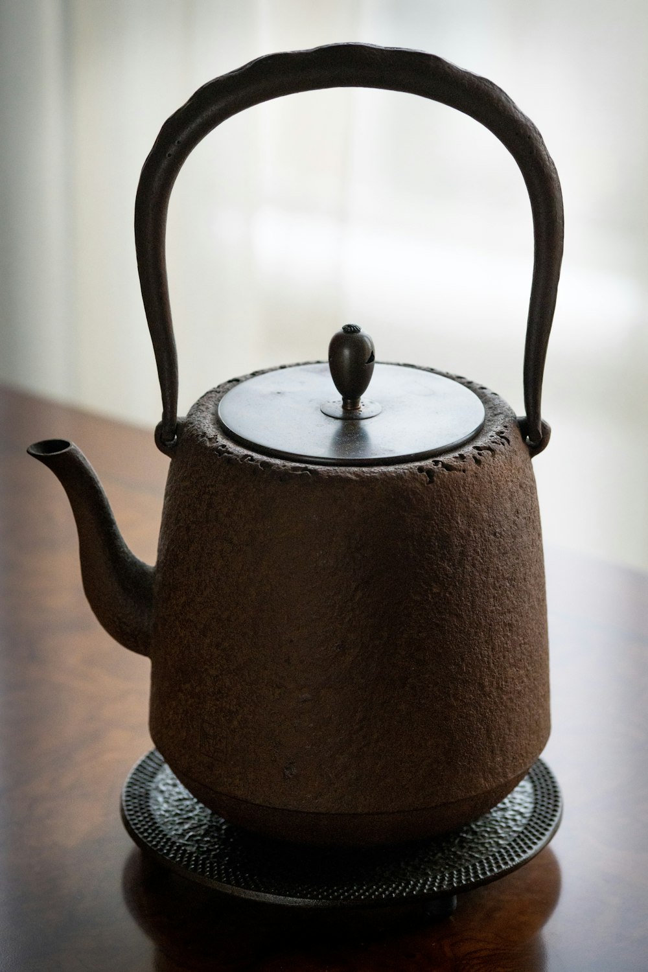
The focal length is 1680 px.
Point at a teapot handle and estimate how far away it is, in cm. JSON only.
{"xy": [348, 76], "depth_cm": 47.6}
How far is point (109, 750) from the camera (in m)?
0.598
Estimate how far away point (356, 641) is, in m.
0.476
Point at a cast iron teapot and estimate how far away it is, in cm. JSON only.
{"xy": [338, 540], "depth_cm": 47.5}
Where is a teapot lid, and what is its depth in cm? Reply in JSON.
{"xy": [352, 417], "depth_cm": 51.4}
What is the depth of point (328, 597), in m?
0.476
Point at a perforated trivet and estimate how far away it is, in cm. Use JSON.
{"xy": [347, 866], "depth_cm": 51.1}
